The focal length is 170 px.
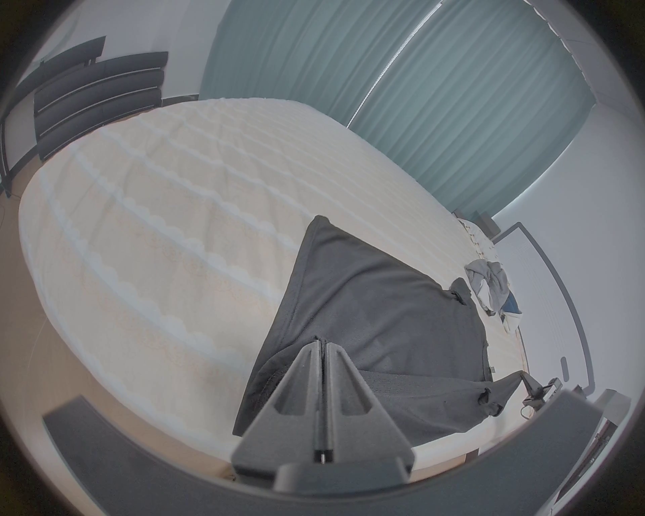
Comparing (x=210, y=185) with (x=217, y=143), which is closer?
(x=210, y=185)

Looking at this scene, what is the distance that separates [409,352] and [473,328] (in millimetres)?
330

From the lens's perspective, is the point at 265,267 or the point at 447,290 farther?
the point at 447,290

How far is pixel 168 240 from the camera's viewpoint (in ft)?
0.480

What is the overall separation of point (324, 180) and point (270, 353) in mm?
356

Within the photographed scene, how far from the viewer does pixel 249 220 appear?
21.5 centimetres

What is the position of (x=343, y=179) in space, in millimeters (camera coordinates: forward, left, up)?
(430, -57, 206)

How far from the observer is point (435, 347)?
0.249m

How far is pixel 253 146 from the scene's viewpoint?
0.323 metres

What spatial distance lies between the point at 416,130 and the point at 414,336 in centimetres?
166.6

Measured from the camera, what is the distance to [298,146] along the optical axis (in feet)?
1.400

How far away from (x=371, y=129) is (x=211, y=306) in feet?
5.630

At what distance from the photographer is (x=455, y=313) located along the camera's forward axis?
1.139 feet

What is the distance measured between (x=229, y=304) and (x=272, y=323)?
0.046 meters

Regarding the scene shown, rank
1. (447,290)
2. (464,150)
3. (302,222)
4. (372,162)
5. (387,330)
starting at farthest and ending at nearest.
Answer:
(464,150) > (372,162) > (447,290) > (302,222) > (387,330)

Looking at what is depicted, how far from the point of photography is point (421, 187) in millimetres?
1040

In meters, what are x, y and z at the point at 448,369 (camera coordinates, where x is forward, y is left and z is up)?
(0.225, -0.218, -0.190)

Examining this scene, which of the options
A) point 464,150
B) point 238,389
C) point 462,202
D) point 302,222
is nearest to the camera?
point 238,389

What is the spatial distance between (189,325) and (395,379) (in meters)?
0.214

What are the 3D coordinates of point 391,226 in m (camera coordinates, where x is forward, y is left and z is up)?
(0.412, -0.173, 0.079)

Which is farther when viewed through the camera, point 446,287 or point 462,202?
point 462,202

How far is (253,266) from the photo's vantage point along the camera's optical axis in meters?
0.186

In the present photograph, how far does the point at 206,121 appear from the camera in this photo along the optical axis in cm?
30.2
